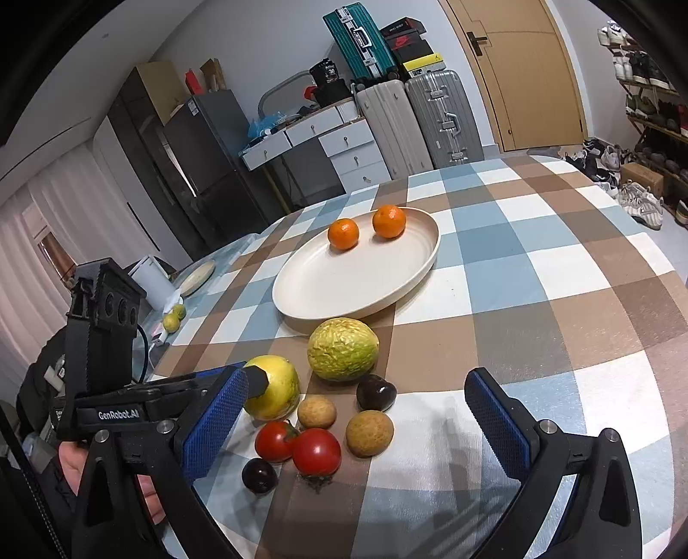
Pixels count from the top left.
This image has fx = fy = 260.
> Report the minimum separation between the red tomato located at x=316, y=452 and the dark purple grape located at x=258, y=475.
0.023 m
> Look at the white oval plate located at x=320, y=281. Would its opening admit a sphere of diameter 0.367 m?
No
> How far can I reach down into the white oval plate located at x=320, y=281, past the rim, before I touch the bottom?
0.023 m
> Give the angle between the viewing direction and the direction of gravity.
59 deg
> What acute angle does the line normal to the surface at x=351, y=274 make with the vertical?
2 deg
